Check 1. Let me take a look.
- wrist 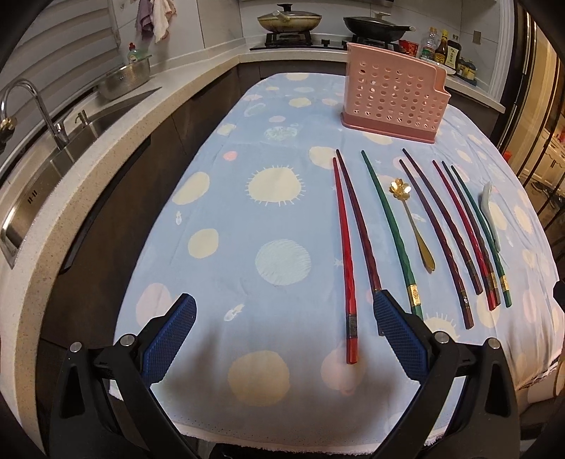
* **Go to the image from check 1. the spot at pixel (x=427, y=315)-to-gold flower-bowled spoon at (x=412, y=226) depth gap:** 57 millimeters
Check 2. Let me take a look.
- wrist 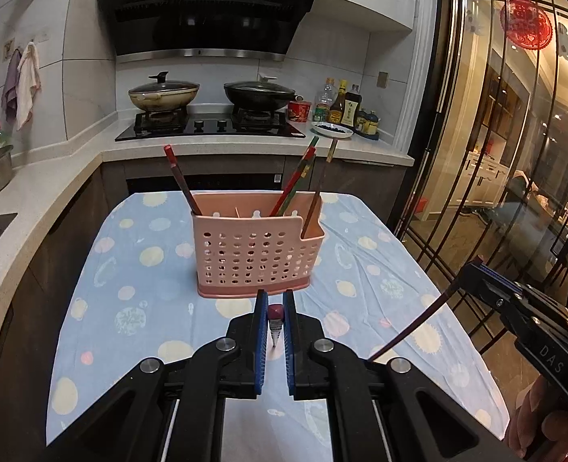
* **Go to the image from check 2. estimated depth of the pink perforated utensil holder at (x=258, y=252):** 327 millimeters
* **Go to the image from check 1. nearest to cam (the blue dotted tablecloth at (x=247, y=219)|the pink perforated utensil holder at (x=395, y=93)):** the blue dotted tablecloth
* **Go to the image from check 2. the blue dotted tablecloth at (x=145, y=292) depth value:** 336 millimeters
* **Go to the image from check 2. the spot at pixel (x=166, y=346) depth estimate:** 275 millimeters
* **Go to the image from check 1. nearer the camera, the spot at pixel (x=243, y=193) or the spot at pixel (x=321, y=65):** the spot at pixel (x=243, y=193)
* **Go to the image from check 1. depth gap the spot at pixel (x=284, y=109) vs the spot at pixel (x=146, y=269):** 184 millimeters
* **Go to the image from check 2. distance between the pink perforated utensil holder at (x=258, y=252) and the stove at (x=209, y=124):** 834 millimeters
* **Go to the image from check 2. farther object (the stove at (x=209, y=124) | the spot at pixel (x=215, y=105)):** the spot at pixel (x=215, y=105)
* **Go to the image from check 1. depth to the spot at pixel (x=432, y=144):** 308 millimeters
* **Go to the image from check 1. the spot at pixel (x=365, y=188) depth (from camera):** 242 millimeters
